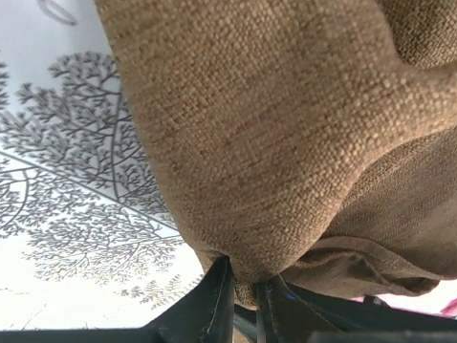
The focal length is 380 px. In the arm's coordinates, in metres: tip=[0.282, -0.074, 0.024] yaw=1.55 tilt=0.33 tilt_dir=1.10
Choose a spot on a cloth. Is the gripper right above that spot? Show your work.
Cloth: at (345, 137)
Going straight down, the gripper lands at: (244, 261)
Error right in the image: about 0.019 m
Error up in the image: about 0.077 m
Image right, in the arm's axes = (cos(yaw), sin(yaw)) = (cos(1.55), sin(1.55)) = (0.021, 1.000)
Image up, in the arm's axes = (-sin(yaw), cos(yaw)) = (-1.000, 0.021)
Move = error right * image right + error up * image up = 0.019 * (0.021, 1.000) + 0.077 * (-1.000, 0.021) = (-0.077, 0.021) m
New position = tip + move = (0.282, -0.074) + (-0.077, 0.021) = (0.205, -0.053) m
Distance to move = sqrt((-0.077)^2 + 0.021^2) = 0.080 m
Lined up (within 0.02 m)? 0.080 >= 0.02, so no
